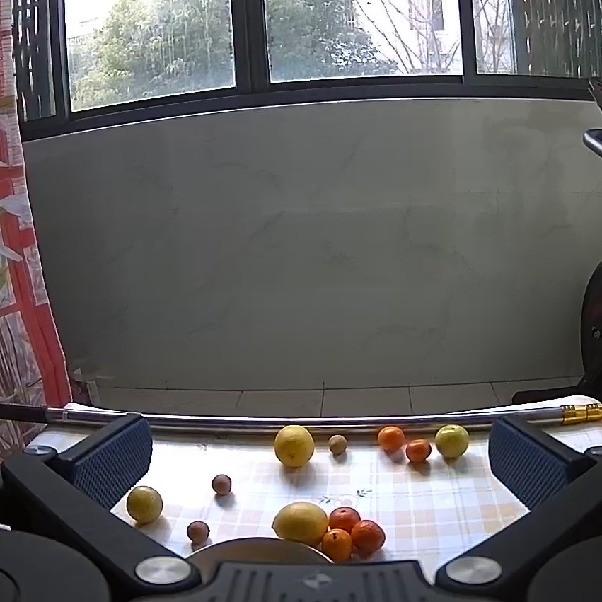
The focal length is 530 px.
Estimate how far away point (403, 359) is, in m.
1.81
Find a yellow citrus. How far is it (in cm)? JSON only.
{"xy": [293, 445], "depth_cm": 68.6}
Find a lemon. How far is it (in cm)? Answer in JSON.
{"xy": [301, 521], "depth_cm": 53.7}
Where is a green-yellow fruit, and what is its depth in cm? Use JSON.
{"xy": [451, 440], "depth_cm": 67.9}
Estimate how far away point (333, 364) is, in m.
1.84
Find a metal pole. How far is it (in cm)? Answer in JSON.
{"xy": [322, 423], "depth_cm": 77.2}
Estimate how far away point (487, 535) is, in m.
0.54
